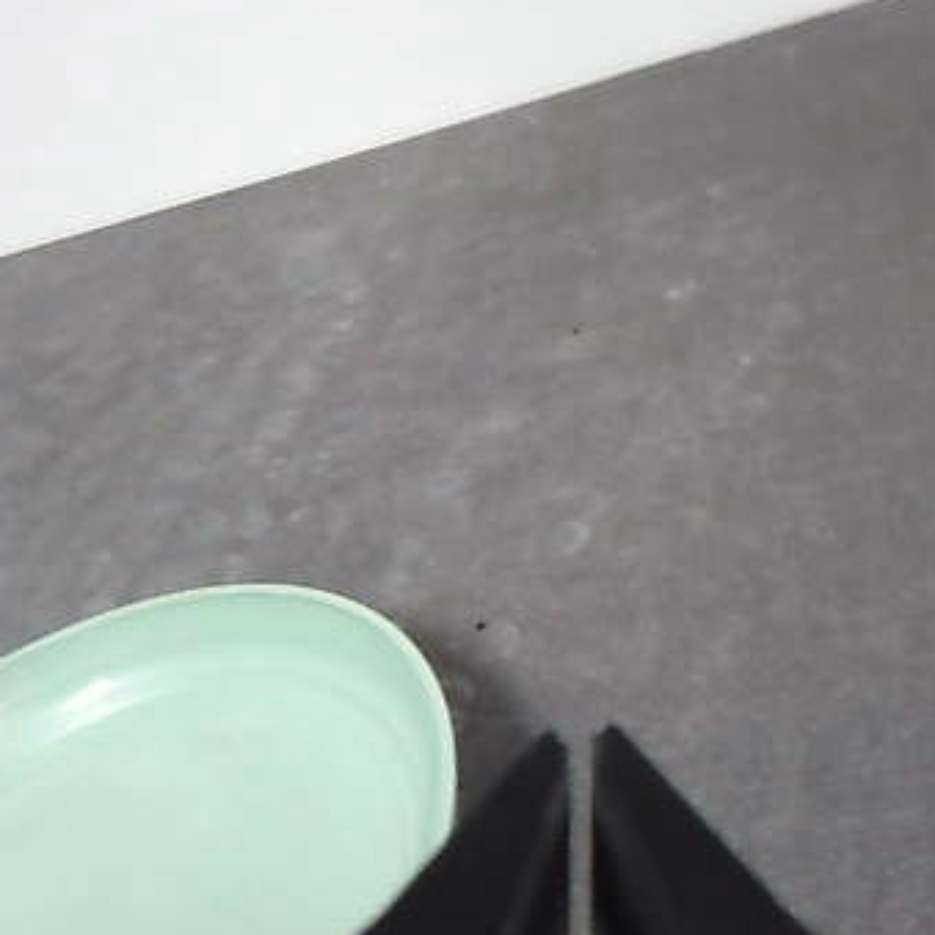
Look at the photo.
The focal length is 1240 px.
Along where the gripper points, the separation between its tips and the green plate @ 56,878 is 5.9 inches.
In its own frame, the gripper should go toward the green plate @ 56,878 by 5.1 inches to the left and 5.3 inches down.
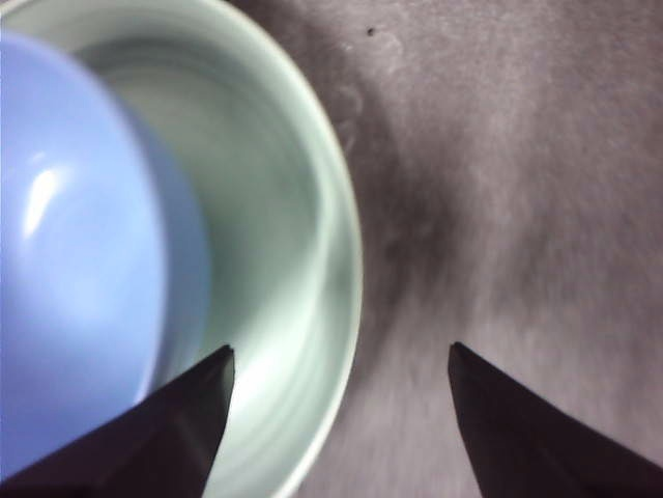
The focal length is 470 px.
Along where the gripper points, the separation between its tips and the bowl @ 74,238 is 2.7 inches.
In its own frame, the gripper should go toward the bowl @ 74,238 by 4.1 inches to the left and 0.3 inches up.
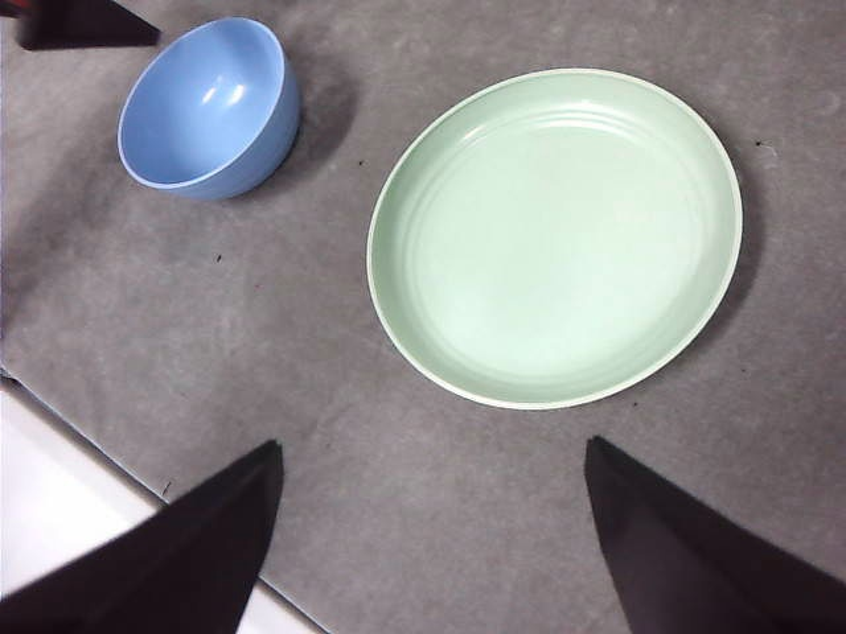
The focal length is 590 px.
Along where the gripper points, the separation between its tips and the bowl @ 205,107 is 15.1 inches.
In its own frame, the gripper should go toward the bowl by 6.9 inches to the left and 2.1 inches up.
